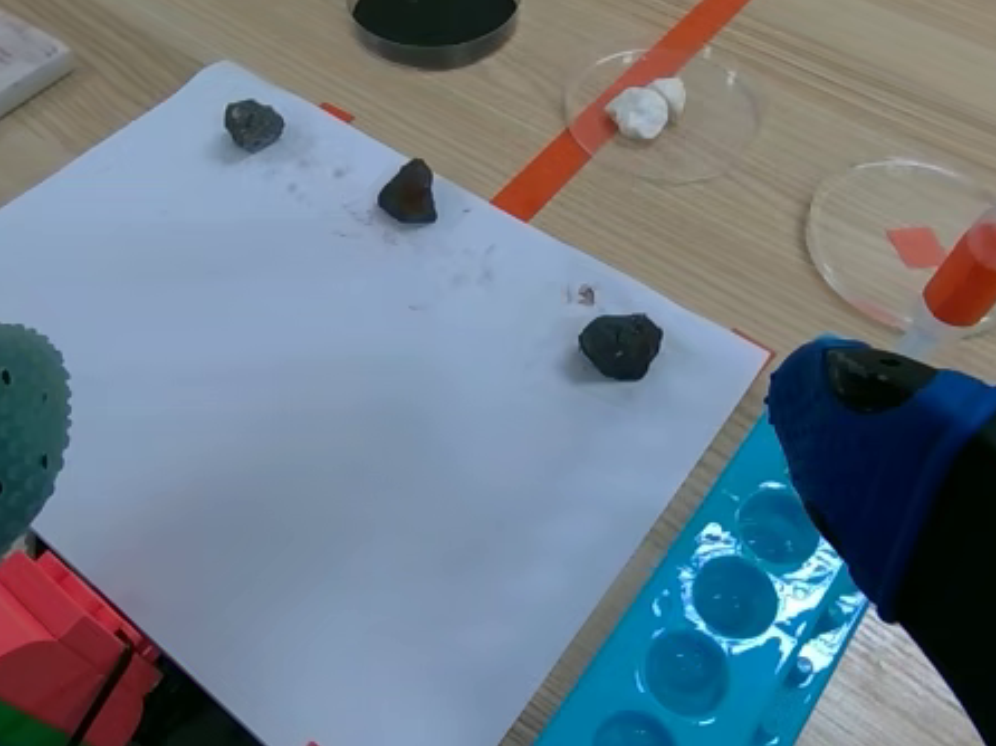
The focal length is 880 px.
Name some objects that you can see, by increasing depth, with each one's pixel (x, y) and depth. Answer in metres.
1. dark rock: [624, 347]; 0.319 m
2. dark rock: [407, 197]; 0.363 m
3. orange tape strip: [918, 249]; 0.366 m
4. dark rock: [253, 126]; 0.385 m
5. white rock: [639, 115]; 0.394 m
6. white rock: [671, 88]; 0.402 m
7. clear petri dish: [722, 115]; 0.412 m

